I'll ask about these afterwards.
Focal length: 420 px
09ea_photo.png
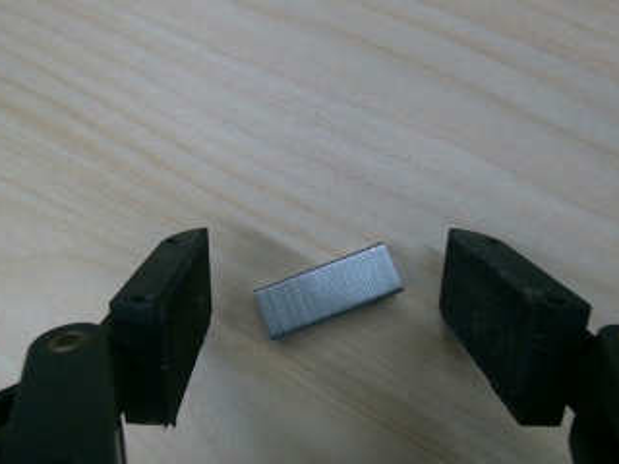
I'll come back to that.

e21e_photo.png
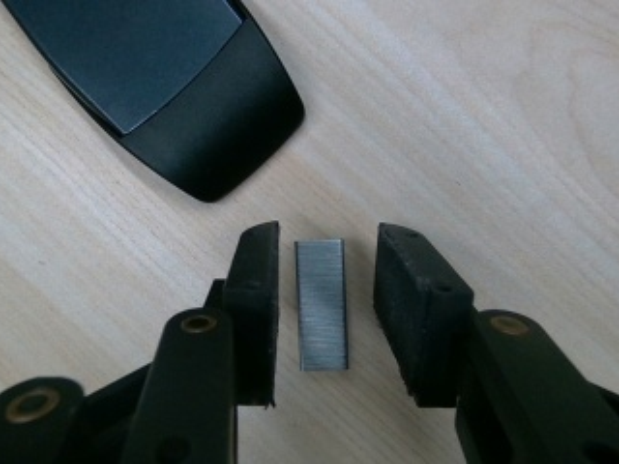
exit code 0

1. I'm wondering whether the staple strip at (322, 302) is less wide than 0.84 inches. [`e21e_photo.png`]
Yes.
